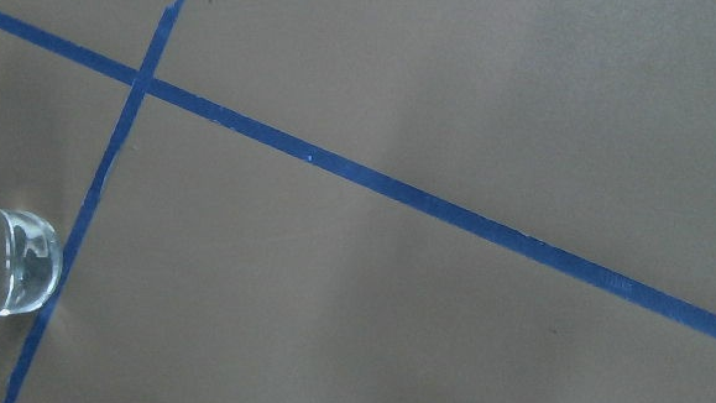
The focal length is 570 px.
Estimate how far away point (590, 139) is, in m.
0.28
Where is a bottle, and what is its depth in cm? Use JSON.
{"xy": [21, 247], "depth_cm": 30.8}
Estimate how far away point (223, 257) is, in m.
0.31
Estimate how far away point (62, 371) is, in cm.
33.1
